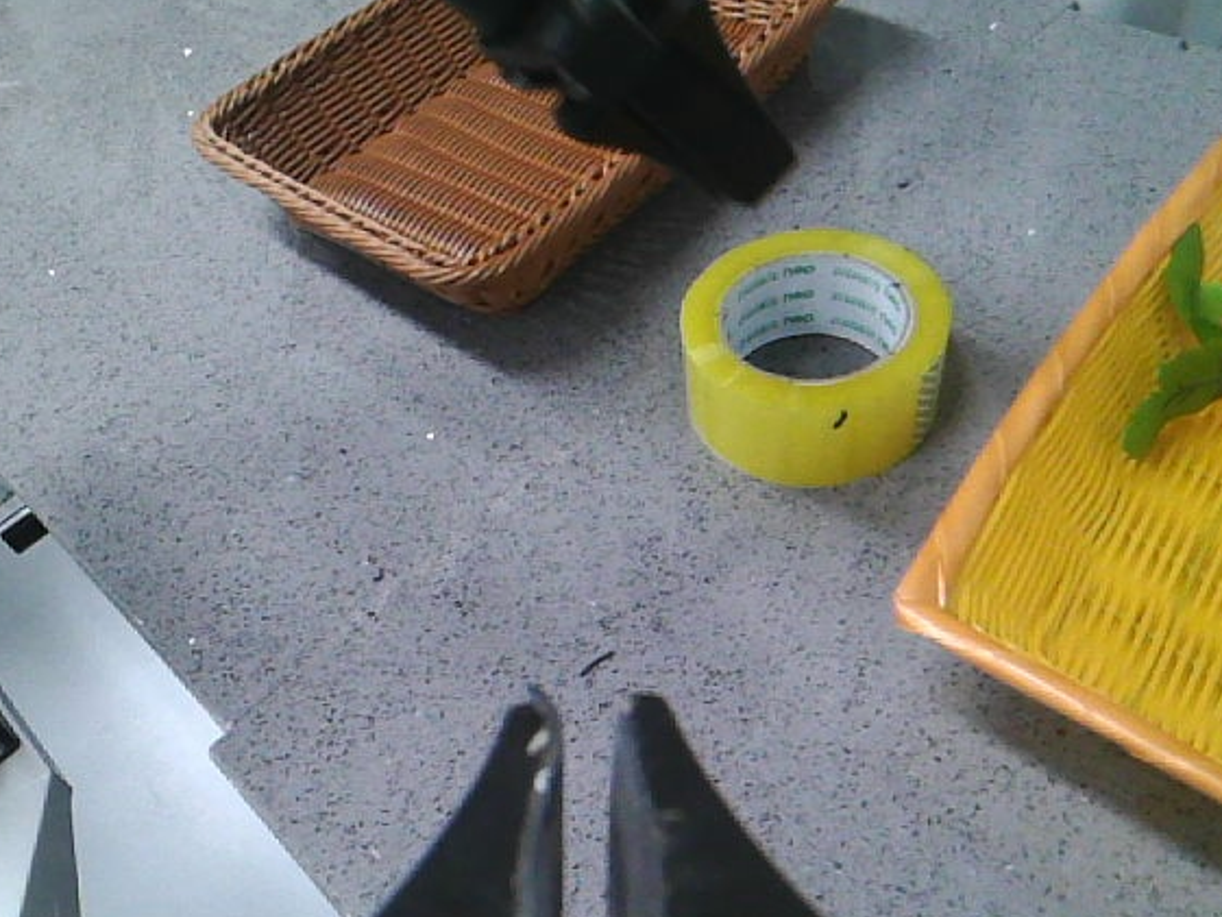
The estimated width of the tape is 10.4 cm.
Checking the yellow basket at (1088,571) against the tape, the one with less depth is the yellow basket.
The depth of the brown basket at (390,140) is 66.2 cm.
